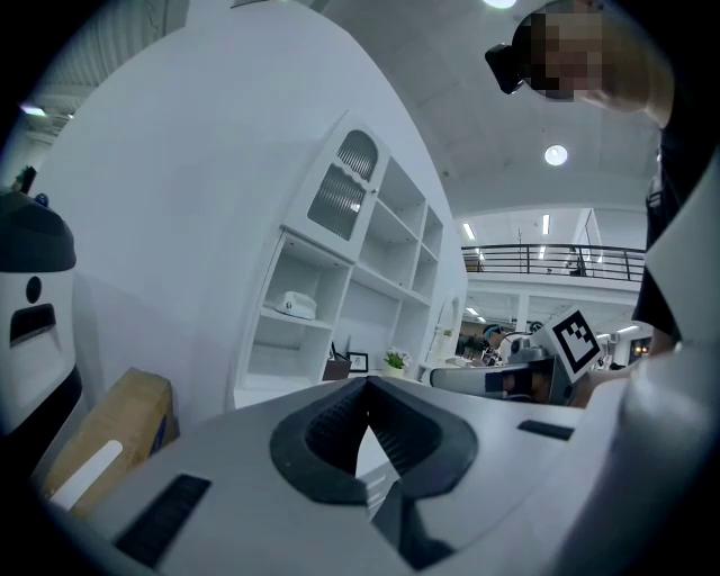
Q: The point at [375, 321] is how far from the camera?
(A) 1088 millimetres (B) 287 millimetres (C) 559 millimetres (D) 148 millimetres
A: (A) 1088 millimetres
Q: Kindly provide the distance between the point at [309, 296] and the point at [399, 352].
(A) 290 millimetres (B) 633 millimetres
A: (B) 633 millimetres
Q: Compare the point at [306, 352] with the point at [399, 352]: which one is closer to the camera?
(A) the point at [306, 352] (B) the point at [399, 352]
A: (A) the point at [306, 352]
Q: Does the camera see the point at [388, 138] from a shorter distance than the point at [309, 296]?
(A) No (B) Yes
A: (A) No
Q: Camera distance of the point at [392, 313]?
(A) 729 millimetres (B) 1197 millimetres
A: (B) 1197 millimetres
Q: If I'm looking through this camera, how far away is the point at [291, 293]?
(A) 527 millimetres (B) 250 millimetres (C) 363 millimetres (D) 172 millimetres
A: (A) 527 millimetres
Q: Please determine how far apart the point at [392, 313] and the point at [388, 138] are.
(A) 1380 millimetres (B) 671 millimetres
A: (A) 1380 millimetres
